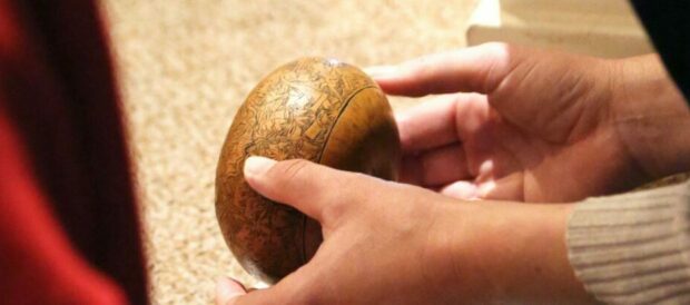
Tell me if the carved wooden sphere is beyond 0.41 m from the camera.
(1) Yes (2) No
(1) Yes

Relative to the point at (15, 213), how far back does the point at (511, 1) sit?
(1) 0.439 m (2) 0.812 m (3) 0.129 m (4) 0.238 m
(1) 0.439 m

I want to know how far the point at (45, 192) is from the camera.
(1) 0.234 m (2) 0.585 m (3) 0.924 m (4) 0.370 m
(4) 0.370 m

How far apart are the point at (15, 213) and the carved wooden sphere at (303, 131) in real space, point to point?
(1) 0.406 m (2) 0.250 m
(2) 0.250 m

